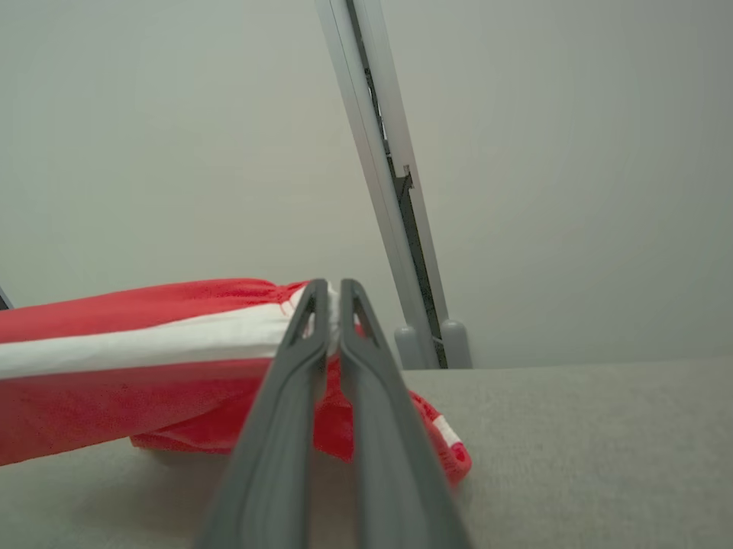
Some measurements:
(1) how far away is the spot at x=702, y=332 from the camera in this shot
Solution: 20.7 inches
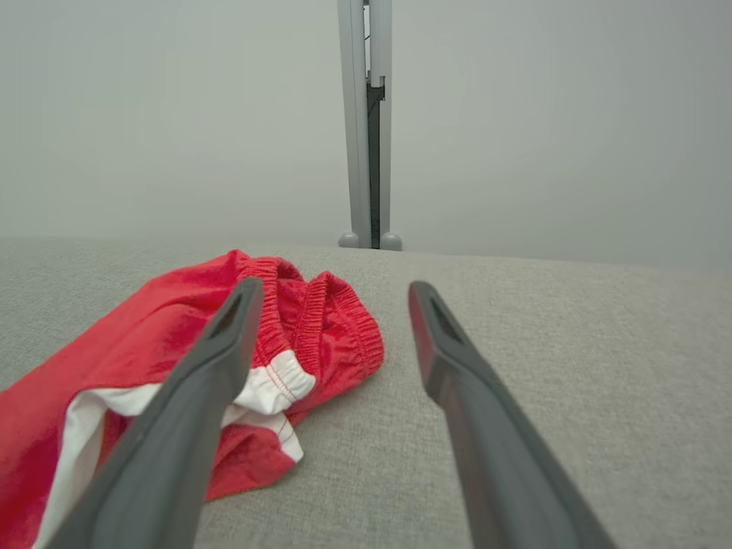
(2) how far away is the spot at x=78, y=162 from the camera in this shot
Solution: 27.5 inches
